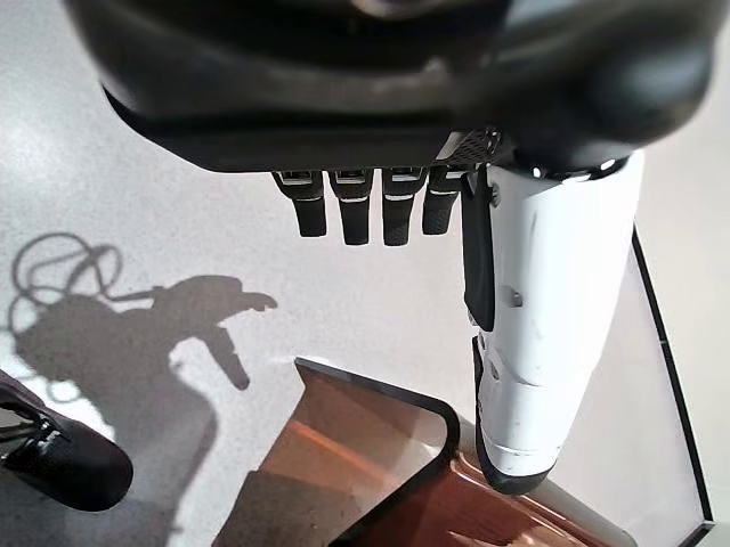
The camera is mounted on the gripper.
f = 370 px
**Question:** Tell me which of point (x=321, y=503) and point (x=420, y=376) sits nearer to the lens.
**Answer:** Point (x=321, y=503)

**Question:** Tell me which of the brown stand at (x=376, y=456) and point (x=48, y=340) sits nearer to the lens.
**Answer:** Point (x=48, y=340)

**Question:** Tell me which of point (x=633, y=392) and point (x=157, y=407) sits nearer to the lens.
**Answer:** Point (x=157, y=407)

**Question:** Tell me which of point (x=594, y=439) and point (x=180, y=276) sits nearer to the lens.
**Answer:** Point (x=180, y=276)

